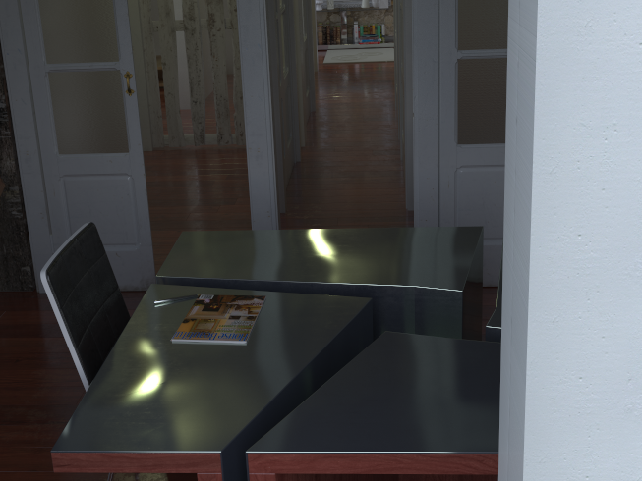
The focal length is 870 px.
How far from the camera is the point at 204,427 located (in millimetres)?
2102

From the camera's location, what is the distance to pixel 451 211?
424 centimetres

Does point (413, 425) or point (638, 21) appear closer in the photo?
point (638, 21)

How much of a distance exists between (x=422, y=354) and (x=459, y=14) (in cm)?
206

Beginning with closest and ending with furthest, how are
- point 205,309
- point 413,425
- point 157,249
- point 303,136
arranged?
point 413,425
point 205,309
point 157,249
point 303,136

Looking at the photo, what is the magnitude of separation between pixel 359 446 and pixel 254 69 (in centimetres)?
242

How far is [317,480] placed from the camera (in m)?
2.20

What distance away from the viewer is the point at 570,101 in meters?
1.15

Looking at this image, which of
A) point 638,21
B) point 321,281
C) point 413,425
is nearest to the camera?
point 638,21

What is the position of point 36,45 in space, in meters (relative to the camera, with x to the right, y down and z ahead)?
(-1.35, -0.93, 4.06)

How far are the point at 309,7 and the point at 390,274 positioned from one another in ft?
18.2

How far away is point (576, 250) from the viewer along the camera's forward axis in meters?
1.23

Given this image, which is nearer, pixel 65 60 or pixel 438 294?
pixel 438 294

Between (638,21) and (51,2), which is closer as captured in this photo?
(638,21)

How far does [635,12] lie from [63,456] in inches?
62.2

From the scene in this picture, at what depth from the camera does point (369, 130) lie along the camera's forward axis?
24.7 feet

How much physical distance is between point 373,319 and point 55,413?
1385 mm

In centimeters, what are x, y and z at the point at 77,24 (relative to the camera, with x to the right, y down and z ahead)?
(-115, -102, 403)

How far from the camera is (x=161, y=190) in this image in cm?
610

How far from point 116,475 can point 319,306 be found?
98cm

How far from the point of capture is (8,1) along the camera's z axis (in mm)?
3983

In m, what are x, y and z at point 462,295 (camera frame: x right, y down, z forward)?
(0.45, 0.17, 2.77)

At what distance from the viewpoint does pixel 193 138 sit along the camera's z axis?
23.5 feet
